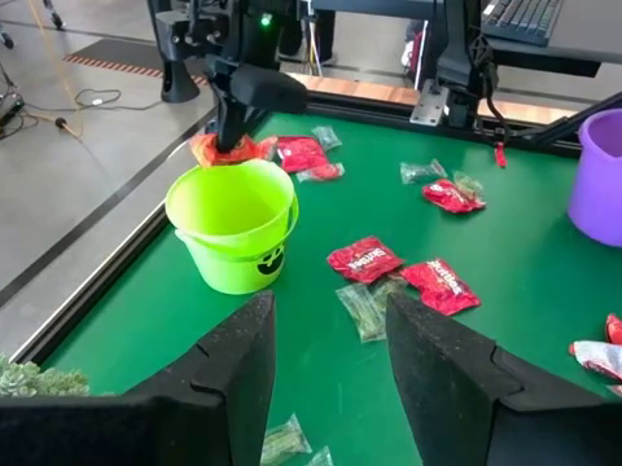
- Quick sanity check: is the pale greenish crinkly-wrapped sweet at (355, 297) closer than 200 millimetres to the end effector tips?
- no
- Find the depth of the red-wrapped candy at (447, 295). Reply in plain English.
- The red-wrapped candy at (447, 295) has a depth from the camera of 496 millimetres.
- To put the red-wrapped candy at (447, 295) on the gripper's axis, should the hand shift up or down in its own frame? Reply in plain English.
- In the gripper's frame, the vertical direction toward the red-wrapped candy at (447, 295) is down.
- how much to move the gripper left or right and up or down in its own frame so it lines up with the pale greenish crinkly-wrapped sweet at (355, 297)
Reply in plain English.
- To center the pale greenish crinkly-wrapped sweet at (355, 297) on the tool axis, the gripper moves 62 millimetres to the right and 183 millimetres down.
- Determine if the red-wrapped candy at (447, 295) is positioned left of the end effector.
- no
